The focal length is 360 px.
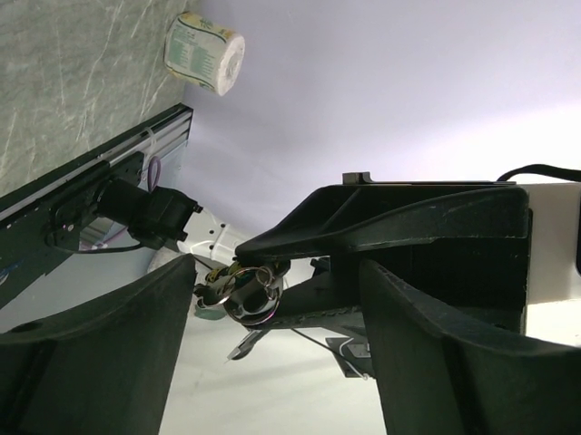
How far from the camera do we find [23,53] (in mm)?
315

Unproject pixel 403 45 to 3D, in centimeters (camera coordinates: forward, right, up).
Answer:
(59.9, 19.4, 29.6)

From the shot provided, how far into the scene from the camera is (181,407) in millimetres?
1615

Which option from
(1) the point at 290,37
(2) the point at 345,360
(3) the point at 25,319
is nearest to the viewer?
(3) the point at 25,319

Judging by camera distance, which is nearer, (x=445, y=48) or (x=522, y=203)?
(x=522, y=203)

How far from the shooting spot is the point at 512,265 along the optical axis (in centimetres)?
15.6

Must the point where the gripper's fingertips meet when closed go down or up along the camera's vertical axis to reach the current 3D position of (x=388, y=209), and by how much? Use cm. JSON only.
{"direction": "up", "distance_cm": 2.3}

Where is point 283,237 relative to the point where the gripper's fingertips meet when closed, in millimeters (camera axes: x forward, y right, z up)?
(9, 3, 10)

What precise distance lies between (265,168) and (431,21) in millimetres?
412

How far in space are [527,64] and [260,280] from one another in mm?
652

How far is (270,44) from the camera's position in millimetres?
643

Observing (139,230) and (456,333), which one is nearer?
(456,333)

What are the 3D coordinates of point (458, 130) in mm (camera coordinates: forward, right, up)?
(654, 314, 165)

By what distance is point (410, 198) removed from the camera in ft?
0.584

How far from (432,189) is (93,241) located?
22.18 inches

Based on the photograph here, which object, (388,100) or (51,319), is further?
(388,100)

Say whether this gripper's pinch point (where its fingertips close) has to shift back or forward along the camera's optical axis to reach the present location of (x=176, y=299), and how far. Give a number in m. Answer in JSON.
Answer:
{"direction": "back", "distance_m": 0.023}

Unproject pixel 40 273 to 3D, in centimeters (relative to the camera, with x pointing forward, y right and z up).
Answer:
(47.4, -33.6, -7.2)

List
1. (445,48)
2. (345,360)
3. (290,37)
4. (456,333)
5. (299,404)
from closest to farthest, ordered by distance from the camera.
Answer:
(456,333), (445,48), (290,37), (345,360), (299,404)

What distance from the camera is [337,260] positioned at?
20.5 cm

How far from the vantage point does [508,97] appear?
60.6 centimetres

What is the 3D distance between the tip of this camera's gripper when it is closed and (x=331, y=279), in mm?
53

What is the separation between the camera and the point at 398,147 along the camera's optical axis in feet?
2.282

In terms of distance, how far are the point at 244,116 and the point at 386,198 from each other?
1.968 ft

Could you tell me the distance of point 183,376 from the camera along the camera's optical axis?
4.821 feet

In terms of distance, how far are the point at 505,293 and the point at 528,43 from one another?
0.581 metres

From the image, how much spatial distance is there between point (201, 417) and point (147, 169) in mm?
1415
